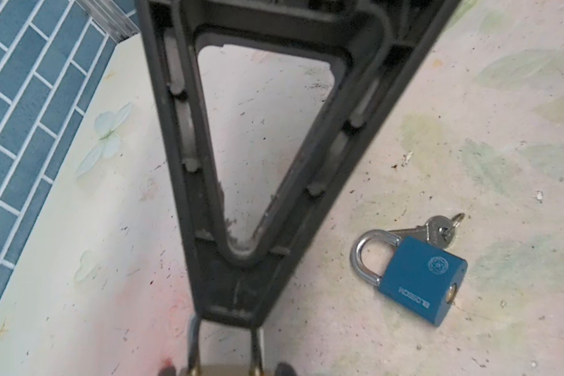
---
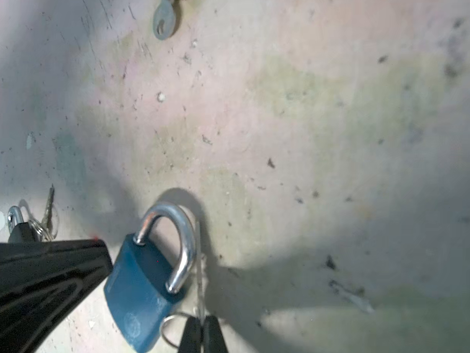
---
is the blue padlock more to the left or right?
left

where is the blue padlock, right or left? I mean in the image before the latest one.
right

